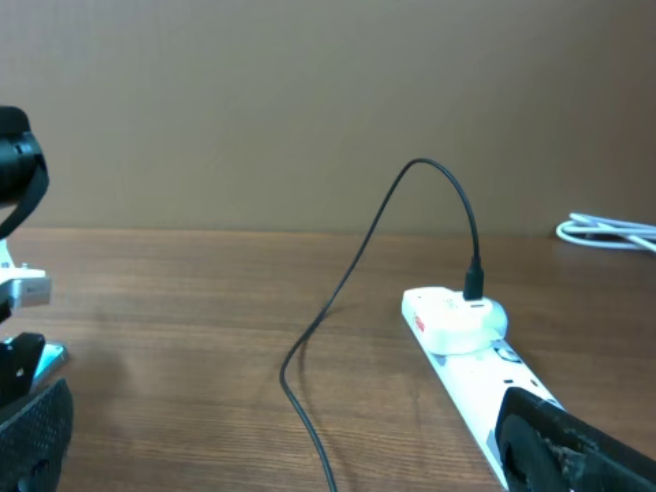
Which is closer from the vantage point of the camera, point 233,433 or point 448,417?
point 233,433

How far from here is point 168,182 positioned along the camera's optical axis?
615 mm

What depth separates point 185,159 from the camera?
23.68 inches

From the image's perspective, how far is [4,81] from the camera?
21.77 inches

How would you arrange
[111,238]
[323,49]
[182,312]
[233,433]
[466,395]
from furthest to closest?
[111,238] > [323,49] > [182,312] > [466,395] > [233,433]

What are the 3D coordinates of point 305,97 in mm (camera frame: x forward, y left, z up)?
(567, 30, 190)

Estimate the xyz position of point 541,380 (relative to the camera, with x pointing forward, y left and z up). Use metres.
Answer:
(0.381, -0.174, -0.110)

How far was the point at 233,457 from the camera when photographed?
29.7cm

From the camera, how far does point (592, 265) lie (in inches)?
22.29

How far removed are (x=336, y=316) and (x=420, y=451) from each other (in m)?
0.168

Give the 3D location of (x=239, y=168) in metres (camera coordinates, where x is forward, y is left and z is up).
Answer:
(0.608, 0.124, 0.108)

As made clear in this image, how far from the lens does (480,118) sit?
1.900ft

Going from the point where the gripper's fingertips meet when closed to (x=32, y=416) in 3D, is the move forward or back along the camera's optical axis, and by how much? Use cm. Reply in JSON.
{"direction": "back", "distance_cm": 1.9}

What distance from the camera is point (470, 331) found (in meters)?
0.356

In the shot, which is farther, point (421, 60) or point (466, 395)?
point (421, 60)

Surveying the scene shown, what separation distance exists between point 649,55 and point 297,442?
0.583 meters

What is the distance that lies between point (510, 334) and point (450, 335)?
114 mm

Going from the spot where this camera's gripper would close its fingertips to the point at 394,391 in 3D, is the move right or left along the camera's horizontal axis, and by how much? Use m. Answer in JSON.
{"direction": "right", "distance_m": 0.061}

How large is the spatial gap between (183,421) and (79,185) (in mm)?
449

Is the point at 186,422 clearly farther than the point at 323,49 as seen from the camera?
No

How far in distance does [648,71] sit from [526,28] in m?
0.155

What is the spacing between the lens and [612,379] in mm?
386

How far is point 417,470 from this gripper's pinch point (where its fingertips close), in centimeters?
24.1

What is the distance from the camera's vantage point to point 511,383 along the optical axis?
0.339 metres

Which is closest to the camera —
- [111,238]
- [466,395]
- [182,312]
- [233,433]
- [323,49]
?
[233,433]

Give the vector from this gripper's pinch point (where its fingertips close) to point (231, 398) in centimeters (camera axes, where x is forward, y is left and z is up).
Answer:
(25.0, 6.7, -8.6)

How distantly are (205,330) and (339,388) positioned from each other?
0.147 metres
